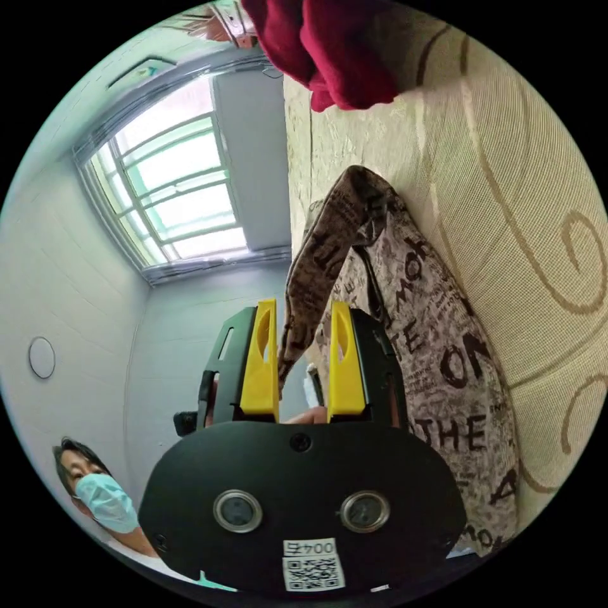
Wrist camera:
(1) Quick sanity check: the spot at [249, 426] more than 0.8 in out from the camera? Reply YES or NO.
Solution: YES
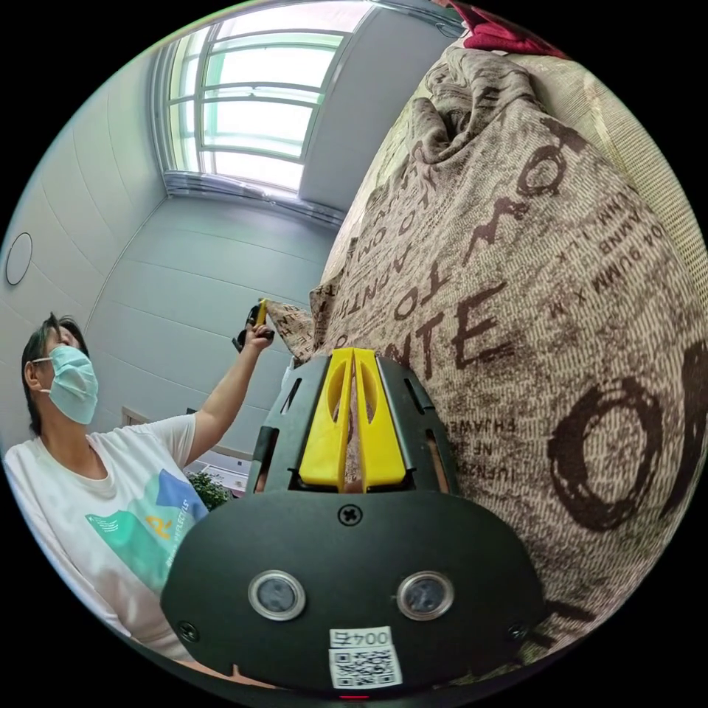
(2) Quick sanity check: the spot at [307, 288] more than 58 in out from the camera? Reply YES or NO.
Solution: YES
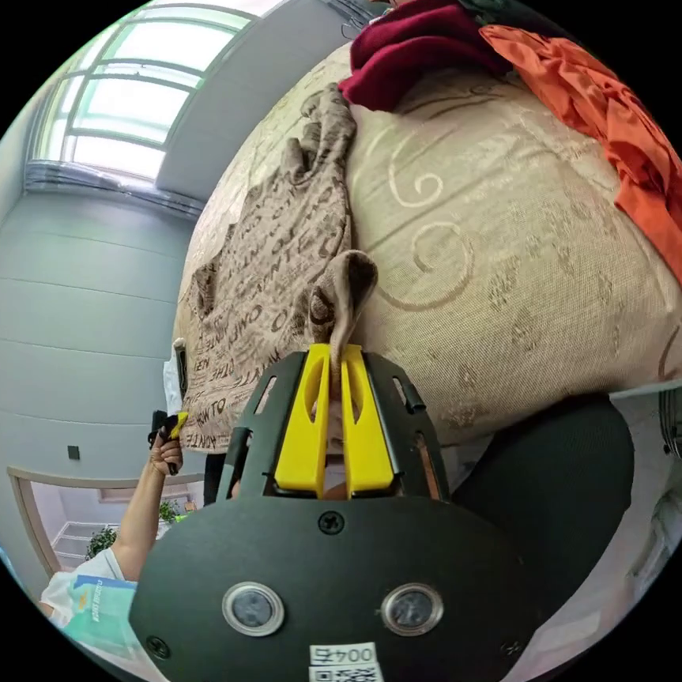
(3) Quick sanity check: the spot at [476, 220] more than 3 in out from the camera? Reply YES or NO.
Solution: YES
